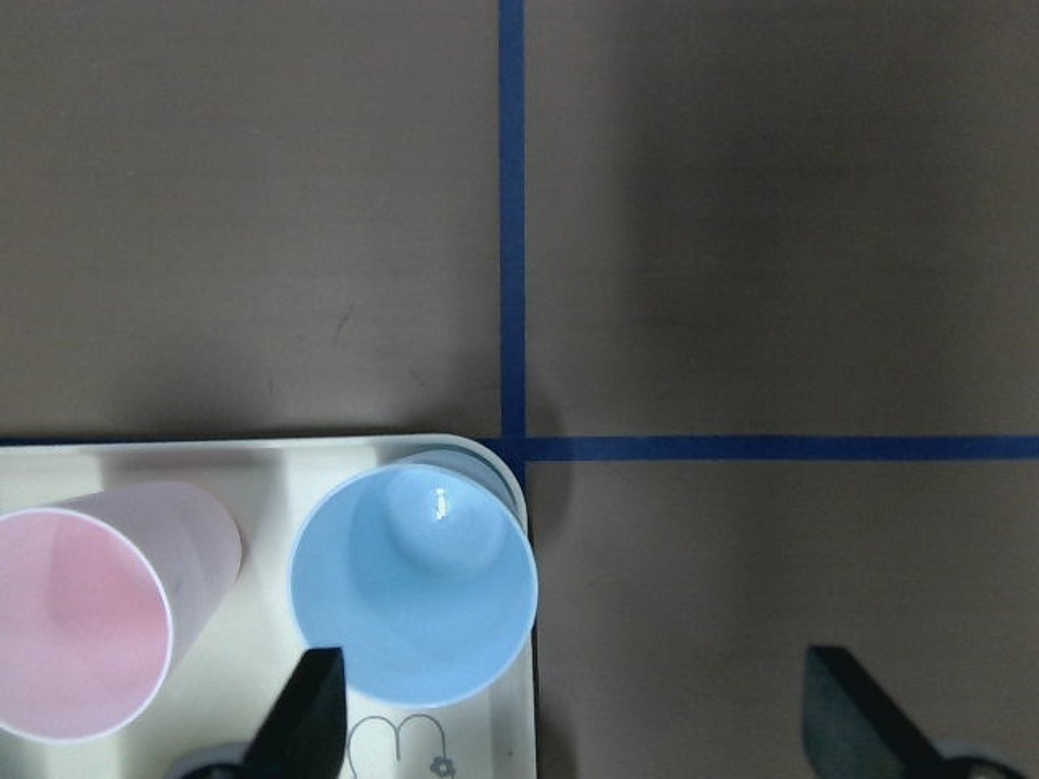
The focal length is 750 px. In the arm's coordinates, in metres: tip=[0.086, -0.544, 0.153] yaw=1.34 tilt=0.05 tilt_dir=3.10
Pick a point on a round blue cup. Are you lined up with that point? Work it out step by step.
Round blue cup: pixel (414, 585)
Spot straight below the gripper: (560, 506)
Offset right in the image ≈ -0.059 m
Offset up in the image ≈ -0.028 m
Image right, in the arm's axes = (cos(yaw), sin(yaw)) = (cos(1.34), sin(1.34)) = (0.229, 0.973)
Image up, in the arm's axes = (-sin(yaw), cos(yaw)) = (-0.973, 0.229)
Move = offset right · image right + offset up · image up = -0.059 · (0.229, 0.973) + (-0.028) · (-0.973, 0.229) = (0.014, -0.064) m
Target = tip + move = (0.086, -0.544) + (0.014, -0.064) = (0.100, -0.608) m
Distance to move = √(0.014² + (-0.064)²) = 0.066 m
Lined up (within 0.02 m)? 0.066 ≥ 0.02, so no
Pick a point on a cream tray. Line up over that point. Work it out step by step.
Cream tray: pixel (164, 461)
Spot straight below the gripper: (560, 506)
Offset right in the image ≈ -0.162 m
Offset up in the image ≈ 0.022 m
Image right, in the arm's axes = (cos(yaw), sin(yaw)) = (cos(1.34), sin(1.34)) = (0.229, 0.973)
Image up, in the arm's axes = (-sin(yaw), cos(yaw)) = (-0.973, 0.229)
Move = offset right · image right + offset up · image up = -0.162 · (0.229, 0.973) + 0.022 · (-0.973, 0.229) = (-0.059, -0.153) m
Target = tip + move = (0.086, -0.544) + (-0.059, -0.153) = (0.027, -0.697) m
Distance to move = √((-0.059)² + (-0.153)²) = 0.164 m
Lined up before the move (within 0.02 m)? 0.164 ≥ 0.02, so no
